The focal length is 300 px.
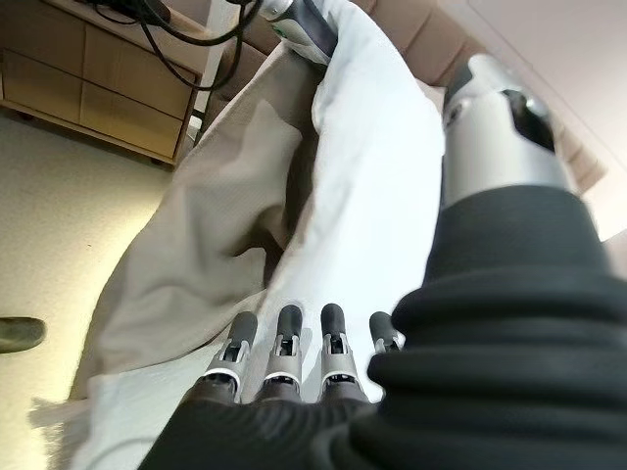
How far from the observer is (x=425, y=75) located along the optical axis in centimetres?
116.7

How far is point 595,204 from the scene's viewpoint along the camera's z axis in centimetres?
187.3

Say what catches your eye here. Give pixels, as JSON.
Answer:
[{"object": "beige sheet", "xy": [197, 255]}]
